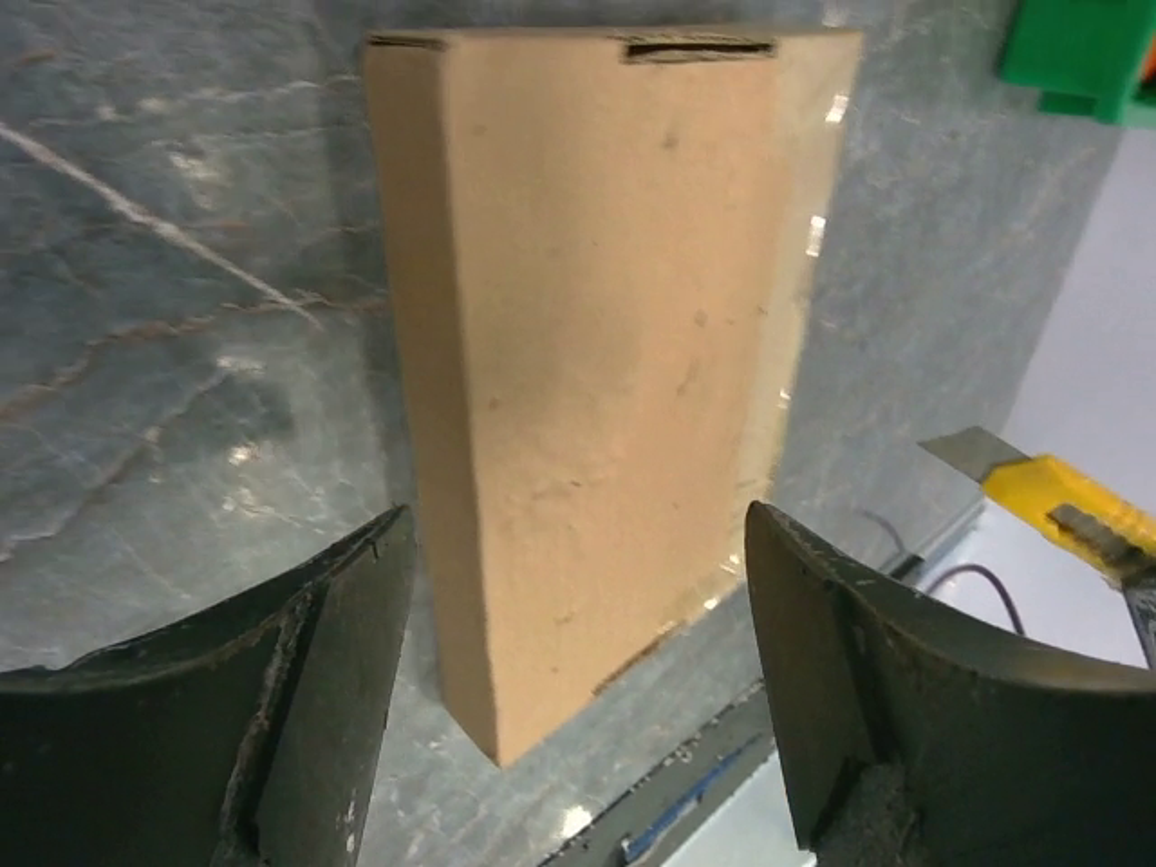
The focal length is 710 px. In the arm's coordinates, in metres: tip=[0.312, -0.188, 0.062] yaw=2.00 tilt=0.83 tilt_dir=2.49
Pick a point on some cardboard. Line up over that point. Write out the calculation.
Cardboard: pixel (604, 197)
Where the gripper would land: (504, 481)
Offset right in the image ≈ 0.028 m
Offset up in the image ≈ 0.060 m
Image right, in the arm's axes = (cos(yaw), sin(yaw)) = (cos(2.00), sin(2.00)) = (-0.416, 0.909)
Image up, in the arm's axes = (-sin(yaw), cos(yaw)) = (-0.909, -0.416)
Move = offset right × image right + offset up × image up = 0.028 × (-0.416, 0.909) + 0.060 × (-0.909, -0.416) = (-0.066, 0.000) m
Goal = tip + move = (0.312, -0.188) + (-0.066, 0.000) = (0.246, -0.188) m
Length of the move = √((-0.066)² + 0.000²) = 0.066 m
Lined up already (within 0.02 m)? 0.066 ≥ 0.02, so no
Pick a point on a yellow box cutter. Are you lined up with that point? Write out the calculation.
Yellow box cutter: pixel (1041, 488)
Where the gripper would land: (504, 481)
Offset right in the image ≈ 0.122 m
Offset up in the image ≈ -0.020 m
Image right, in the arm's axes = (cos(yaw), sin(yaw)) = (cos(2.00), sin(2.00)) = (-0.416, 0.909)
Image up, in the arm's axes = (-sin(yaw), cos(yaw)) = (-0.909, -0.416)
Move = offset right × image right + offset up × image up = 0.122 × (-0.416, 0.909) + (-0.020) × (-0.909, -0.416) = (-0.033, 0.119) m
Goal = tip + move = (0.312, -0.188) + (-0.033, 0.119) = (0.279, -0.069) m
Length of the move = √((-0.033)² + 0.119²) = 0.123 m
Lined up (within 0.02 m)? 0.123 ≥ 0.02, so no
